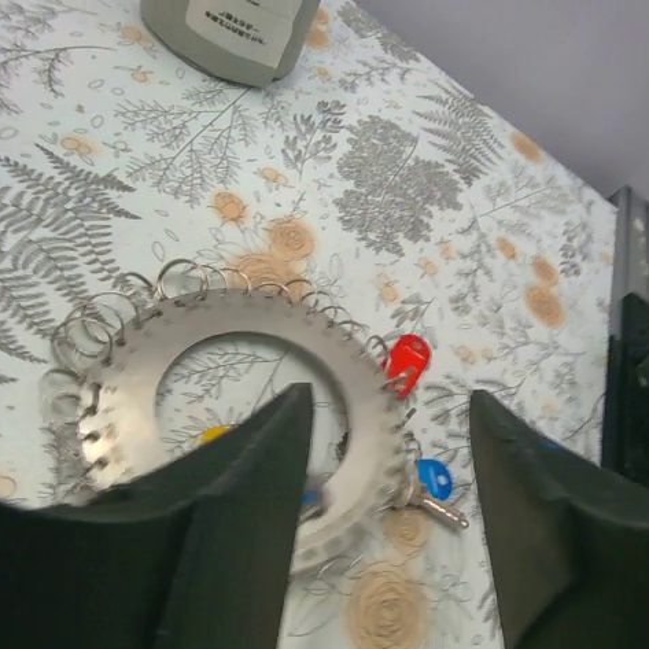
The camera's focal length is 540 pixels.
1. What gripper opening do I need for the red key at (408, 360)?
about 0.9 inches
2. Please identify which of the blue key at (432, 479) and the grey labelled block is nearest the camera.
the blue key
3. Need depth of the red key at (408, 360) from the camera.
about 11.8 inches
